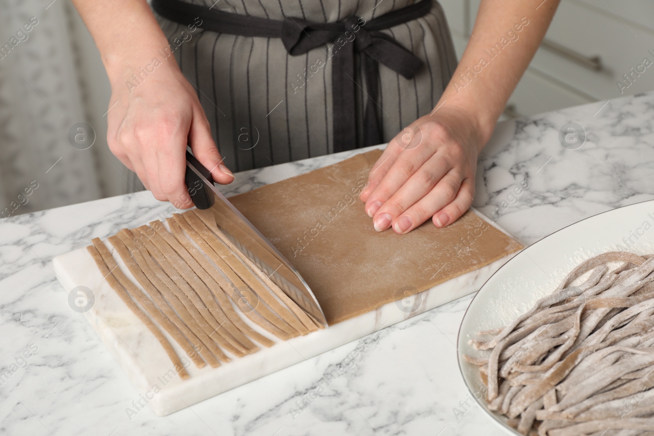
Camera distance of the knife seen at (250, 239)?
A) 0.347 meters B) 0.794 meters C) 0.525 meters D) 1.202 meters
B)

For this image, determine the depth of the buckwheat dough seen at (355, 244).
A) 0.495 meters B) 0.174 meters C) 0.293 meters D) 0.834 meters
D)

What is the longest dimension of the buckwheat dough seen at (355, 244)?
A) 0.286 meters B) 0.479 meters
A)

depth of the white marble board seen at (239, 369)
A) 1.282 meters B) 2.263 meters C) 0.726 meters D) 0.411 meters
C)

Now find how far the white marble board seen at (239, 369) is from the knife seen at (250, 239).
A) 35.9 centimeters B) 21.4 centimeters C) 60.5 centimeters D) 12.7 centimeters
D)

